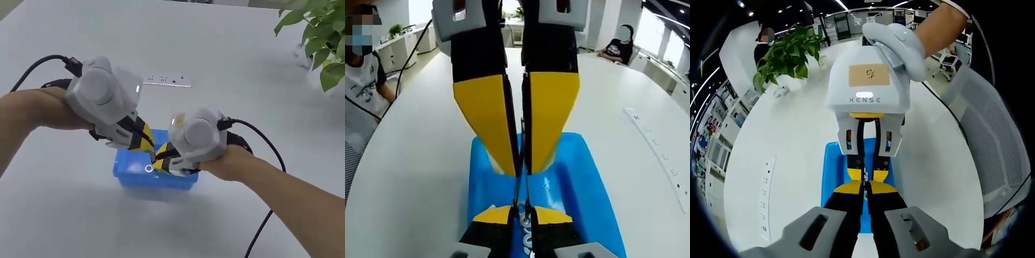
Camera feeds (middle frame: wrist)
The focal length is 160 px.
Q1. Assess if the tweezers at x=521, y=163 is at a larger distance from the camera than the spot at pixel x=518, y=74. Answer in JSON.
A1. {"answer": false}

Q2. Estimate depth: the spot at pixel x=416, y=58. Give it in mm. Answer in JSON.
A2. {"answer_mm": 2665}

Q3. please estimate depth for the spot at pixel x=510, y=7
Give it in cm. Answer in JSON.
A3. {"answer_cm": 236.0}

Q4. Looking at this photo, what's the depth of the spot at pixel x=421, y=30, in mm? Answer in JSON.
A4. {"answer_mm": 2654}

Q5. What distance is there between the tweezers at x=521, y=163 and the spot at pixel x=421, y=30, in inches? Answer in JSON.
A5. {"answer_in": 165.7}

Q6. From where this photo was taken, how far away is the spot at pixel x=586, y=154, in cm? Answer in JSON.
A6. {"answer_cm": 15.3}

